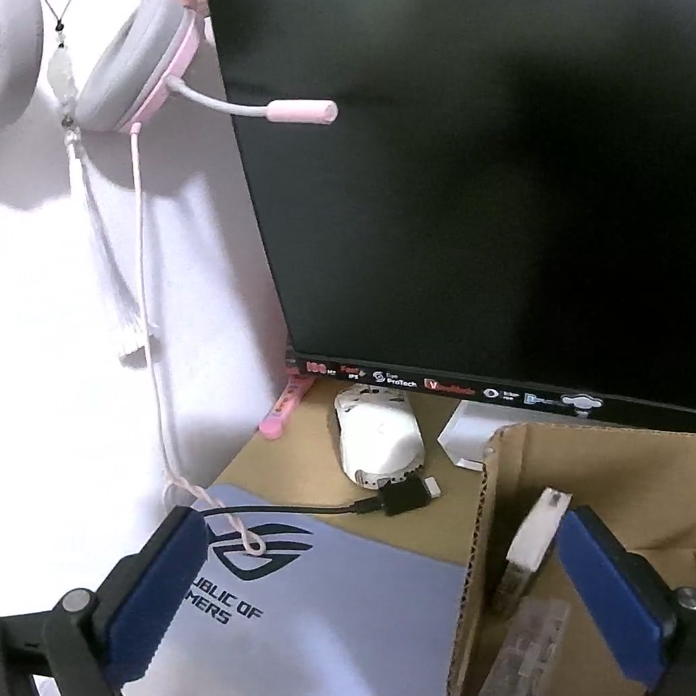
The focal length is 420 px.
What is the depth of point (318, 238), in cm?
19.9
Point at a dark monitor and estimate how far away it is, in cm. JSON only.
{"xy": [558, 183], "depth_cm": 14.0}
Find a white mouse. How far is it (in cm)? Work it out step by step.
Position in the image: (376, 440)
Opposite edges: (338, 445), (417, 422)
Size in pixels = √((417 - 338)² + (445 - 422)²) = 82 px
Actual size ≈ 6.1 cm
Depth = focal length × actual size / size in pixels = 420 × 6.1 / 82 = 31.2 cm
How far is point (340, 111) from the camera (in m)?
0.150
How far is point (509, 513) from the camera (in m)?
0.216
